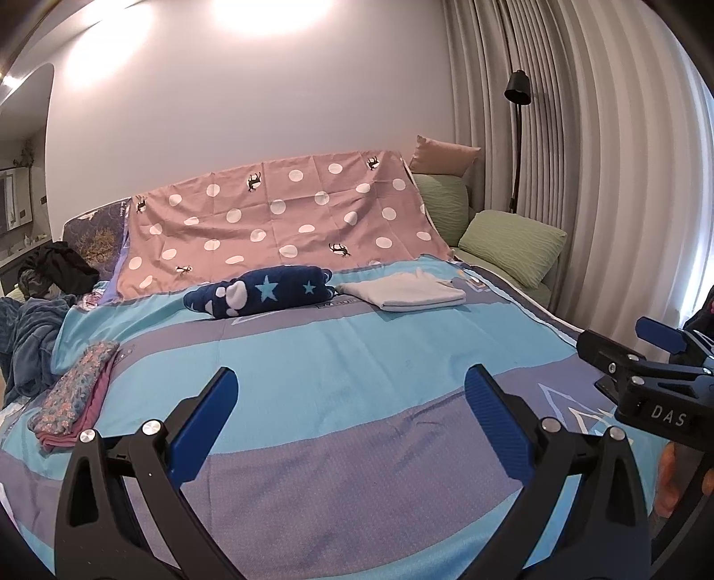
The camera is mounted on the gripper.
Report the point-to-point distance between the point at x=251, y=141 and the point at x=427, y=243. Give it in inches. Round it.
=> 39in
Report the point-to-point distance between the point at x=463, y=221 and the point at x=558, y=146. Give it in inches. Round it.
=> 27in
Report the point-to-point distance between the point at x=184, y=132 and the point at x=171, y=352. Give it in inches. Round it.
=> 48in
